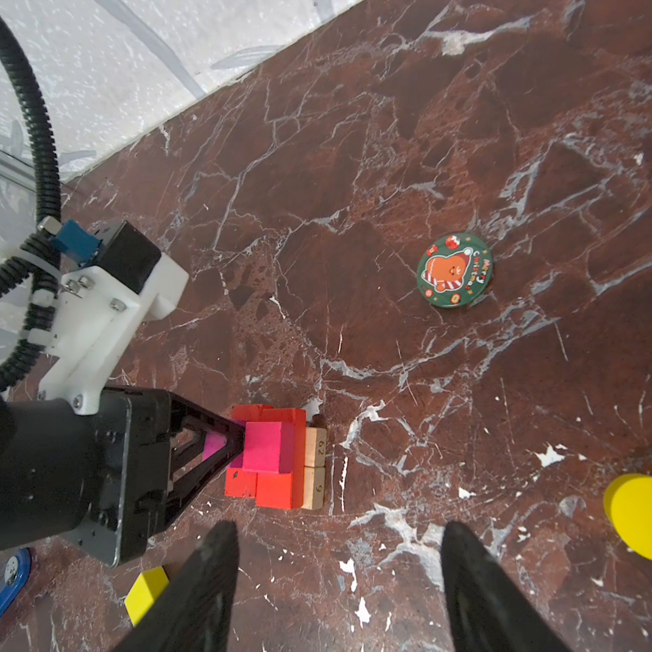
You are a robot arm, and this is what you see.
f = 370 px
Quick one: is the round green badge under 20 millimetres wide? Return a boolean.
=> False
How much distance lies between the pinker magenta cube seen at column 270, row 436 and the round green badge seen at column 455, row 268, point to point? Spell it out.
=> One hundred fifty-eight millimetres.
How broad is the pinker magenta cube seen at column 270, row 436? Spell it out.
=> Thirty-three millimetres.
